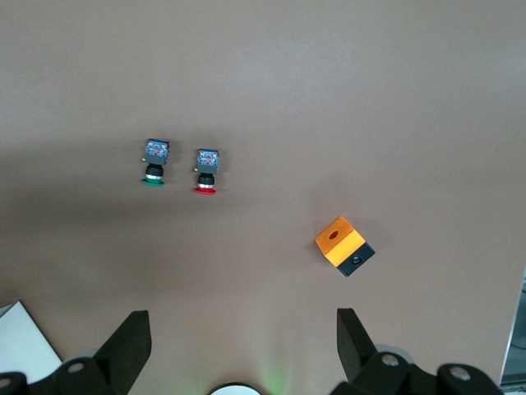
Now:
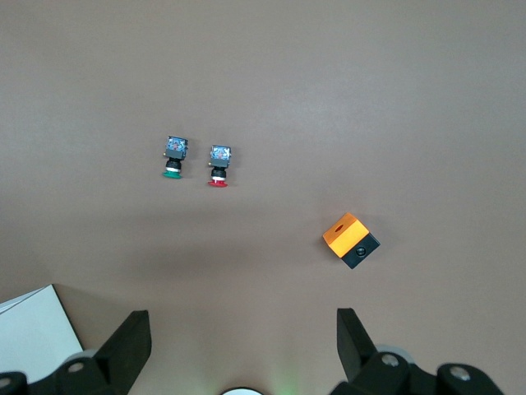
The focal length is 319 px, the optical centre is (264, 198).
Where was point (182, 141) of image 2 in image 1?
[164, 144]
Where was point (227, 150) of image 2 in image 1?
[215, 154]
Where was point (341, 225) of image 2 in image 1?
[335, 232]
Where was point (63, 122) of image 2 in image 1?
[14, 119]
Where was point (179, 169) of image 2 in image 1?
[161, 175]
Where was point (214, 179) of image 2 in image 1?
[202, 187]
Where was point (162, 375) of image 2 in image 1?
[150, 379]
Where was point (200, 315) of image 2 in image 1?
[188, 321]
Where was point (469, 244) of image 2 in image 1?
[454, 243]
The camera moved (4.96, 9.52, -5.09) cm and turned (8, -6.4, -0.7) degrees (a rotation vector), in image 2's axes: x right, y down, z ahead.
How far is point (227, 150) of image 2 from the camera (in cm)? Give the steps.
In image 1: (215, 154)
Lens distortion: small
Without the rotation = (215, 154) rotated by (-8, 6.4, 0.7) degrees = (252, 199)
Parallax in y = 199 − 150 = 49 px
Pixels from centre = 199 − 198 = 1 px
Depth = (focal length × move down − pixels from centre × move ahead) ÷ parallax = (319 × 9.52 − 1 × (-5.09)) ÷ 49 = (3036.88 − (-5.09)) ÷ 49 = 3041.97 ÷ 49 = 62.1 cm
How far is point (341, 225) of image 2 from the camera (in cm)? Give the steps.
In image 1: (335, 232)
Lens distortion: small
Without the rotation = (335, 232) rotated by (-8, 6.4, 0.7) degrees = (375, 281)
Parallax in y = 281 − 225 = 56 px
Pixels from centre = 281 − 198 = 83 px
Depth = (focal length × move down − pixels from centre × move ahead) ÷ parallax = (319 × 9.52 − 83 × (-5.09)) ÷ 56 = (3036.88 − (-422.47)) ÷ 56 = 3459.35 ÷ 56 = 61.8 cm
